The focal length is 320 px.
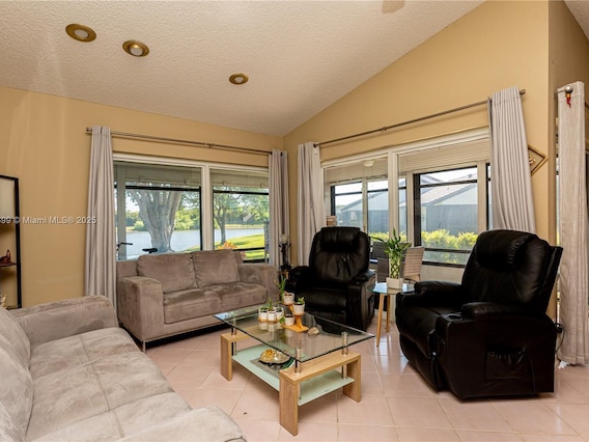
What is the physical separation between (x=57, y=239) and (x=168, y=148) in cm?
157

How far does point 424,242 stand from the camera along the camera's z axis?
12.3 ft

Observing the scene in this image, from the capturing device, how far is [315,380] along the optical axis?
6.86 ft

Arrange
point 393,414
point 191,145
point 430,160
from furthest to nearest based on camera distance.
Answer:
1. point 191,145
2. point 430,160
3. point 393,414

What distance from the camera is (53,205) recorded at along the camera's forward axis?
10.9ft

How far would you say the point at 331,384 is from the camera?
2.03 m

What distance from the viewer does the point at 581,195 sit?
8.26 feet

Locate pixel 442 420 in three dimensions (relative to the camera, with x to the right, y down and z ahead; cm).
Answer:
(86, 116, 187)

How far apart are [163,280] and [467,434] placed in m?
2.95

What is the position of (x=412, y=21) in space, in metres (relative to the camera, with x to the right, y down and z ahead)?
(1.12, -1.90, 3.07)

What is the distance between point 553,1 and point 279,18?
227cm

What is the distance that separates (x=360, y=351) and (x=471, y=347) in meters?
1.12

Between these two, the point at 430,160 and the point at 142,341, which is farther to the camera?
the point at 430,160

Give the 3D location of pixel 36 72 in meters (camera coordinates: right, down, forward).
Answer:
(-2.32, -1.34, 2.92)

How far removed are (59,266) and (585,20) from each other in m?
5.81

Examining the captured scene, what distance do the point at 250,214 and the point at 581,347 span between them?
3.92 m

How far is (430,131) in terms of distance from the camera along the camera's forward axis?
3401mm

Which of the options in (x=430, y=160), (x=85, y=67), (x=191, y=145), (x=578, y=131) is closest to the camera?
(x=578, y=131)

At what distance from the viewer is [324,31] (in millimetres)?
2956

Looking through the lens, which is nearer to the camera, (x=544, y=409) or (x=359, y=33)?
(x=544, y=409)

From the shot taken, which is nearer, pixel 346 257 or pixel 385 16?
pixel 385 16

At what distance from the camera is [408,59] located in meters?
3.58

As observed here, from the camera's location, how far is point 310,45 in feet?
10.2
